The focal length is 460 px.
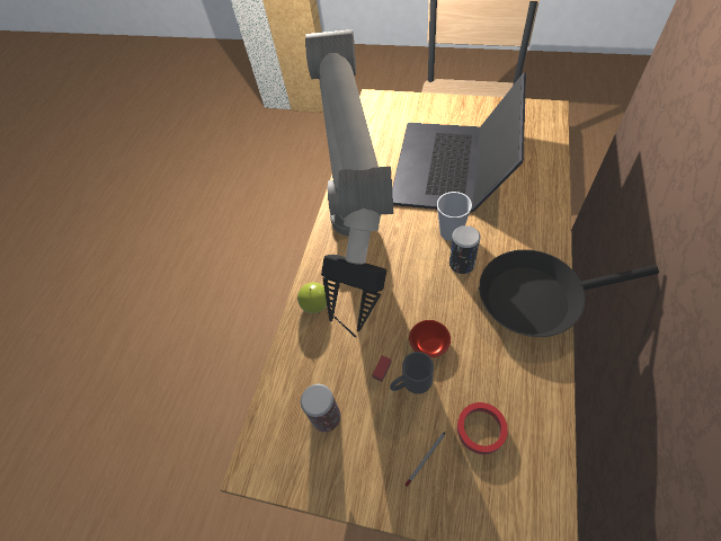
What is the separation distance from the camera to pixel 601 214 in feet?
5.287

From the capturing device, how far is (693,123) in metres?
1.022

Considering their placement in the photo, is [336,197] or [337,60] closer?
[337,60]

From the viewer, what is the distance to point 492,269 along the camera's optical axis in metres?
1.145

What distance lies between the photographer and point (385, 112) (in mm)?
1560

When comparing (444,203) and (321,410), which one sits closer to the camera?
(321,410)

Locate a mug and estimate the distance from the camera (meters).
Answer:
(417,371), 1.042 meters

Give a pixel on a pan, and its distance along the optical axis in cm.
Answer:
(540, 291), 112.5 cm

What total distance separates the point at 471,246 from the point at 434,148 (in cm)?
47.3

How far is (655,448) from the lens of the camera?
0.991 m

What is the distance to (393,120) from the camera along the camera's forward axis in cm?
153.4

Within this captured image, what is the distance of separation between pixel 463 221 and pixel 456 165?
0.285m

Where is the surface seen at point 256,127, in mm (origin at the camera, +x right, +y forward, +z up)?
(-630, 2775, 861)

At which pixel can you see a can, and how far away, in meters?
(320, 407), 0.898 meters

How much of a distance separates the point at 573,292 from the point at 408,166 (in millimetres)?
597

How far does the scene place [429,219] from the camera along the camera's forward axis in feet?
4.221

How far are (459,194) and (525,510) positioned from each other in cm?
72.4

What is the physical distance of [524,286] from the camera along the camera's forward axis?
1136 millimetres

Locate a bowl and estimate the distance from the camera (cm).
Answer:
(429,338), 108.3 cm

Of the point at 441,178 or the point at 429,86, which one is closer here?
the point at 441,178

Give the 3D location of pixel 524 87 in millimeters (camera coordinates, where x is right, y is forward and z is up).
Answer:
(444, 1245, 496)
